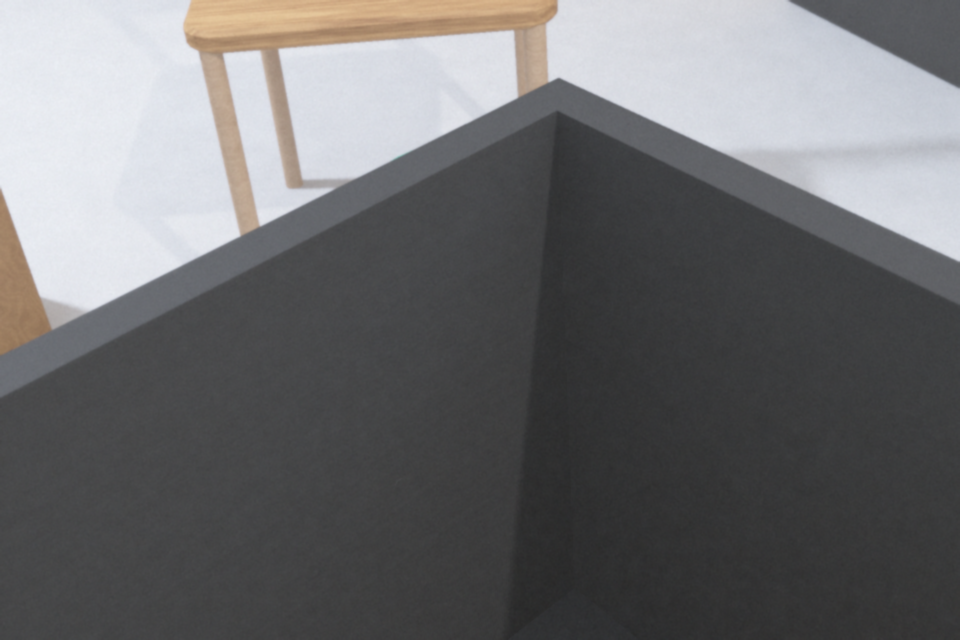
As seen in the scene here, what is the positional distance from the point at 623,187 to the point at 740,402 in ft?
0.181

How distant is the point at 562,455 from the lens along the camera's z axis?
358 mm

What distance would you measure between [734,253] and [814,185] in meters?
1.766

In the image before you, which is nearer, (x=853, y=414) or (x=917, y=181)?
(x=853, y=414)

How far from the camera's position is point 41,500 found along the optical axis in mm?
243

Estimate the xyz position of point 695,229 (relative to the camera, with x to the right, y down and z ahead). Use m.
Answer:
(0.046, -0.019, 0.274)

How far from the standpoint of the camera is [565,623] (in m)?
0.386

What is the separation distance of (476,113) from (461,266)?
194.4 centimetres

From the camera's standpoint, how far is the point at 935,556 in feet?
0.865

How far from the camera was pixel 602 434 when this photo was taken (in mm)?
342

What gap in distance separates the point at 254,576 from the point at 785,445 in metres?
0.123

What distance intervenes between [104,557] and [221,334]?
0.170ft

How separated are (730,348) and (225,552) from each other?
120 millimetres

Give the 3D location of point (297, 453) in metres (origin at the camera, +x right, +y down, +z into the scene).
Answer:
(-0.040, 0.030, 0.285)

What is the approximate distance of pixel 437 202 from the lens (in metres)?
0.279

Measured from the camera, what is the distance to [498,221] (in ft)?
0.970

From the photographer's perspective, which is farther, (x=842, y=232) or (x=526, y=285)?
(x=526, y=285)

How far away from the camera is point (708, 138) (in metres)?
2.091

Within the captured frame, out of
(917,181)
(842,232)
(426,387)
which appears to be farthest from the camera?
(917,181)

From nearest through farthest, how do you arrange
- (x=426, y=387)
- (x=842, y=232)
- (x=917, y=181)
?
1. (x=842, y=232)
2. (x=426, y=387)
3. (x=917, y=181)

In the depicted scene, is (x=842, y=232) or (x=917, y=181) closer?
(x=842, y=232)

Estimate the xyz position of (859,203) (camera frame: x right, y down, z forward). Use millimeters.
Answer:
(565, -174, 1918)

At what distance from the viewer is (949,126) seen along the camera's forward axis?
2068 mm
